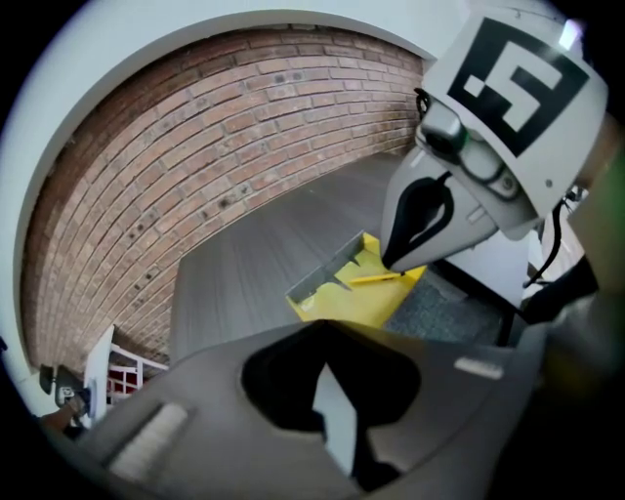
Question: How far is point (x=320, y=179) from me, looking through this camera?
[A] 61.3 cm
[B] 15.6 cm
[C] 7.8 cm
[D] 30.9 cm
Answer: A

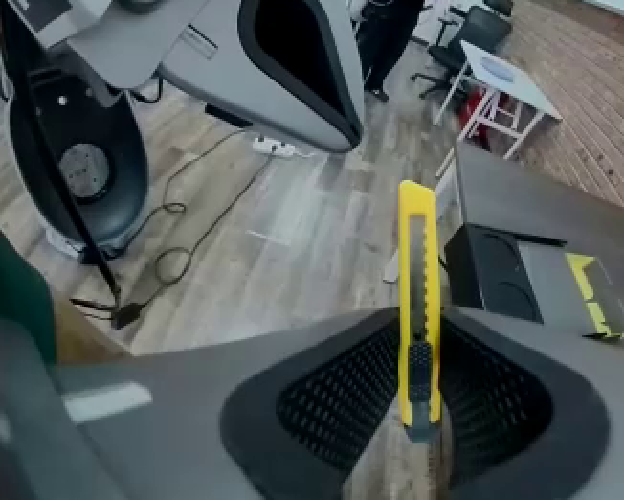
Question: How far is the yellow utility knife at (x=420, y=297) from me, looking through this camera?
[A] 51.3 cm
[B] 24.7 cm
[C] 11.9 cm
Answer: C

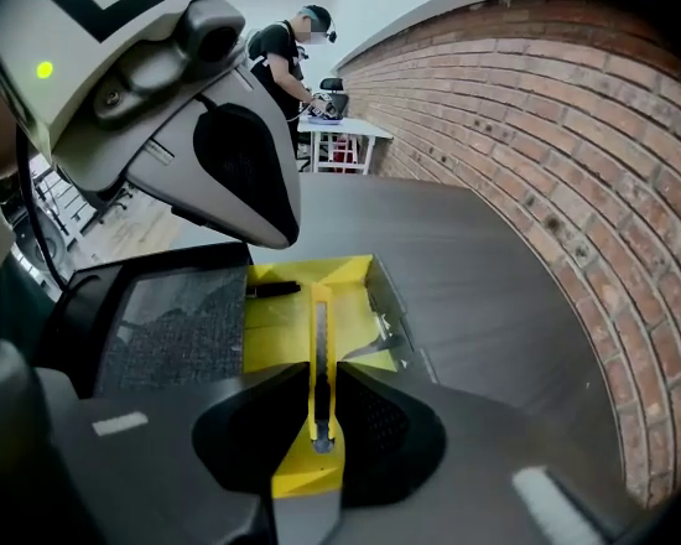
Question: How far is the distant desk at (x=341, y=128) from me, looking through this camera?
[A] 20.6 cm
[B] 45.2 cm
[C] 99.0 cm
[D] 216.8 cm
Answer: C

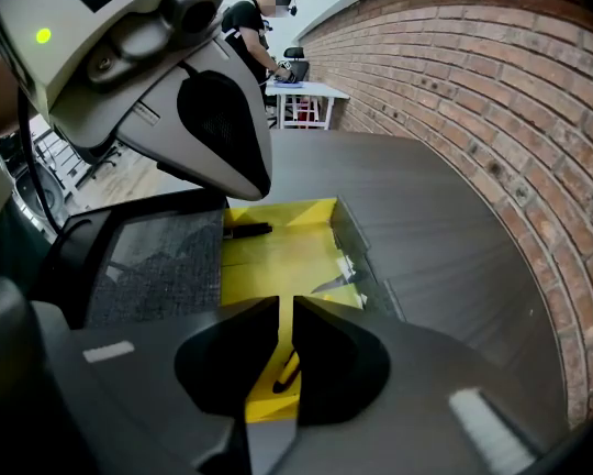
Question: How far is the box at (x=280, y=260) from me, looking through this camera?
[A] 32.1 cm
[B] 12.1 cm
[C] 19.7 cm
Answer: C

